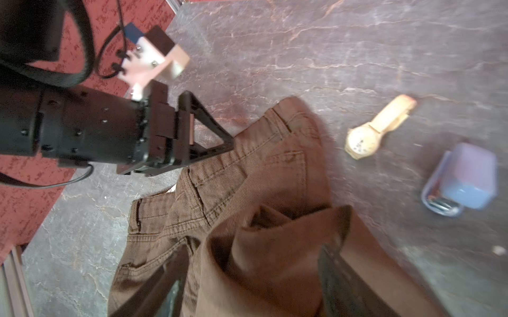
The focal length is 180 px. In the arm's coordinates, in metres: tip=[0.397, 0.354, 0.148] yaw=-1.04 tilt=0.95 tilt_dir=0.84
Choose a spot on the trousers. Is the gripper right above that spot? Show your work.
Trousers: pixel (260, 190)
Spot straight below the gripper: (294, 246)
Gap right in the picture: about -0.016 m
Gap up in the picture: about 0.048 m
Picture right, in the arm's axes = (cos(yaw), sin(yaw)) = (cos(-1.04), sin(-1.04)) = (0.506, -0.862)
Picture up, in the arm's axes = (-sin(yaw), cos(yaw)) = (0.862, 0.506)
Move = gap right * picture right + gap up * picture up = -0.016 * (0.506, -0.862) + 0.048 * (0.862, 0.506) = (0.033, 0.038) m
Target = tip + move = (0.397, 0.354) + (0.033, 0.038) = (0.430, 0.392) m
Length of the move = sqrt(0.033^2 + 0.038^2) = 0.050 m
Lined up (within 0.02 m)? 0.050 >= 0.02, so no
